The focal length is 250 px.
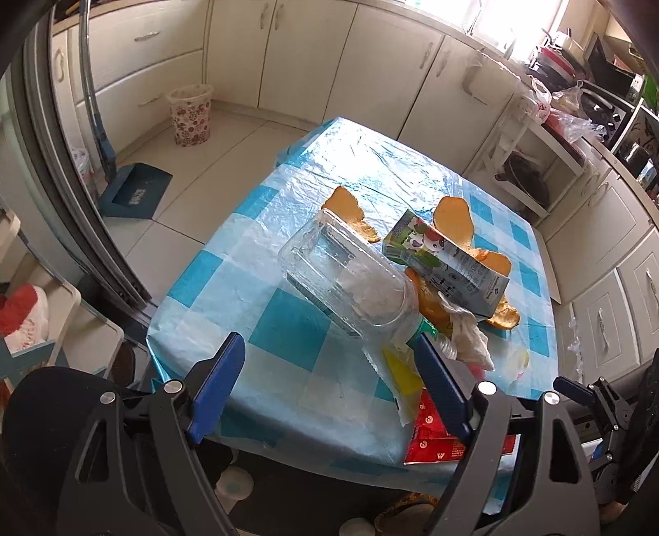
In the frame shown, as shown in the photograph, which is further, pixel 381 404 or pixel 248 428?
pixel 381 404

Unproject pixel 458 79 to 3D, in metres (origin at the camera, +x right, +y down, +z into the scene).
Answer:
(0.534, -0.770, 0.722)

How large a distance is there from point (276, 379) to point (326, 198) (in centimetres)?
21.5

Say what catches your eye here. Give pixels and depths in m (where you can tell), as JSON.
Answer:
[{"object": "clear plastic container", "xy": [341, 280]}, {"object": "bench", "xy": [263, 313], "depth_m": 0.205}]

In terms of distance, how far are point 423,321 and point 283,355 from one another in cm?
11.0

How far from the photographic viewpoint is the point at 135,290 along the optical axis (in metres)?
0.486

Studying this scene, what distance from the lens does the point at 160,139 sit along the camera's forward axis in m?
0.929

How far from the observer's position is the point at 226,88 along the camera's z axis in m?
1.036

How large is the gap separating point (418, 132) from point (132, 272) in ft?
3.904

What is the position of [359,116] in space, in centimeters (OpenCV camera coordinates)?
(14.6, -70.6, 102.5)

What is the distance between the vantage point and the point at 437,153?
3.394ft

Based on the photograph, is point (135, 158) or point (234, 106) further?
point (234, 106)

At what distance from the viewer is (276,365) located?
182 mm

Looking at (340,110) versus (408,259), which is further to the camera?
(340,110)

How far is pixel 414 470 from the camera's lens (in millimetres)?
154

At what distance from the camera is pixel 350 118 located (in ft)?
3.445

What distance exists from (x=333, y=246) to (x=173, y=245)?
0.703 metres

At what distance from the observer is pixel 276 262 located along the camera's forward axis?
0.236 m
